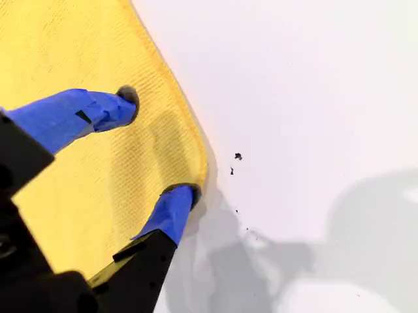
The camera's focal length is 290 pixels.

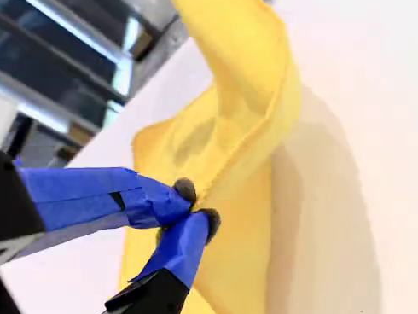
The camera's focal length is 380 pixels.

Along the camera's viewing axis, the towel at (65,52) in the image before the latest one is seventeen centimetres out.
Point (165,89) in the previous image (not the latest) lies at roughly fifteen centimetres from the camera.
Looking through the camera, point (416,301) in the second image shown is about seventeen centimetres away.
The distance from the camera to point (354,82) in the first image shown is eleven centimetres.
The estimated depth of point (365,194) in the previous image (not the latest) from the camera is eleven centimetres.
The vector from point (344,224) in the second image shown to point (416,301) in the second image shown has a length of six centimetres.
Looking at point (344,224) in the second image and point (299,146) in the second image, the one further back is point (299,146) in the second image.
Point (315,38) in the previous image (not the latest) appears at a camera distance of eleven centimetres.
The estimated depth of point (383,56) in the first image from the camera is ten centimetres.
